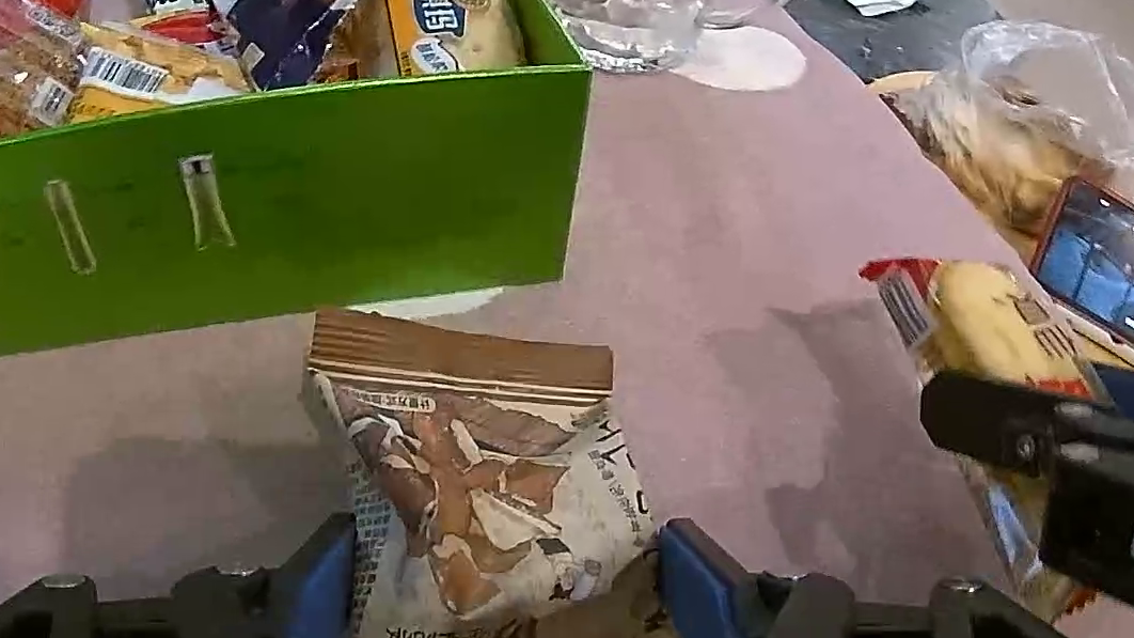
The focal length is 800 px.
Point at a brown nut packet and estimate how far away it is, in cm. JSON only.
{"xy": [508, 560], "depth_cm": 13.3}
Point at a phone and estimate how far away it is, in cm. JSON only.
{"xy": [1107, 262], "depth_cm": 36.8}
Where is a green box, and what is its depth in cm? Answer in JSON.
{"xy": [266, 203], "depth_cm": 18.6}
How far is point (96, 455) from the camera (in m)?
0.18
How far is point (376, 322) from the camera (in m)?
0.16
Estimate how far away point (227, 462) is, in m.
0.18
